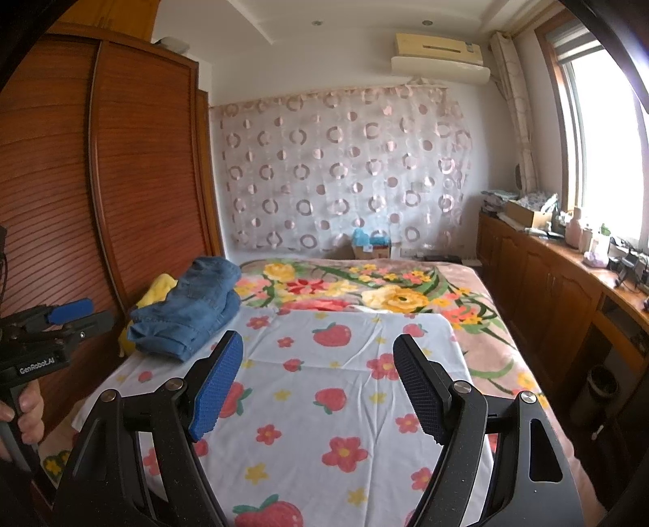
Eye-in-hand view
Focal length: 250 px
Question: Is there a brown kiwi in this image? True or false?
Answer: false

Question: Please tell me the depth of the point at <422, 433> as seen from the camera. Answer in centimeters.
Answer: roughly 25.3cm

Question: Which is further into the scene, the point at <316, 482> or the sheet at <324, 405>?
Answer: the sheet at <324, 405>

Question: please estimate depth for the point at <105, 281>
Answer in centimeters.
Answer: roughly 71.3cm

